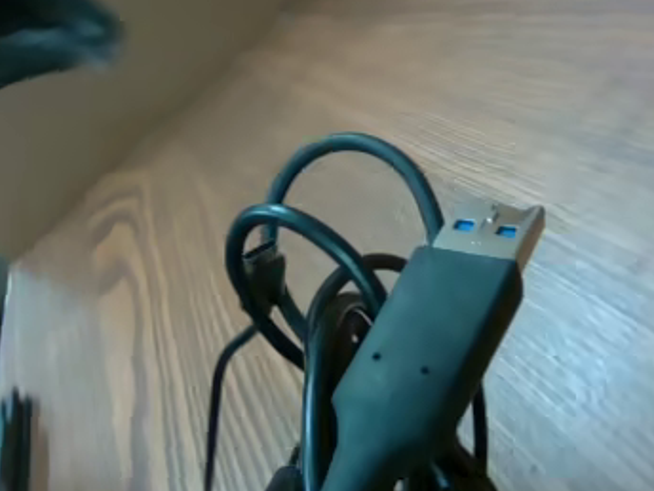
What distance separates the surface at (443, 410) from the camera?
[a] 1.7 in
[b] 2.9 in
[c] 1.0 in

b

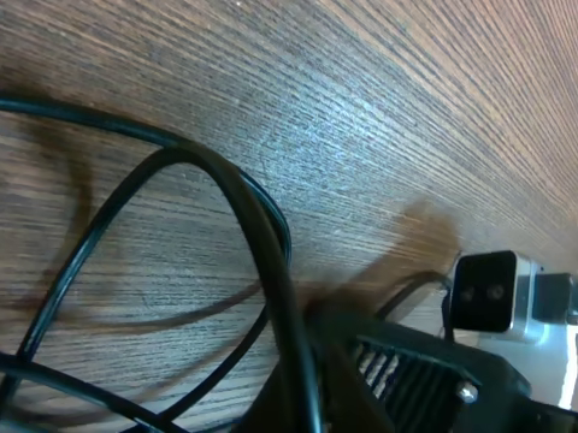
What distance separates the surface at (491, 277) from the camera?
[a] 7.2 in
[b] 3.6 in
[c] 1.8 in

a

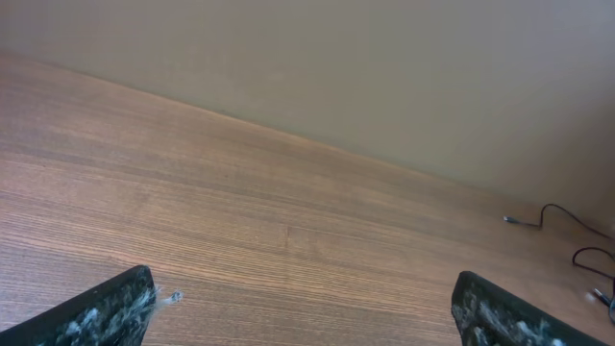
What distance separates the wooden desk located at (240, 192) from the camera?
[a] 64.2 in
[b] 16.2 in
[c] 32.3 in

b

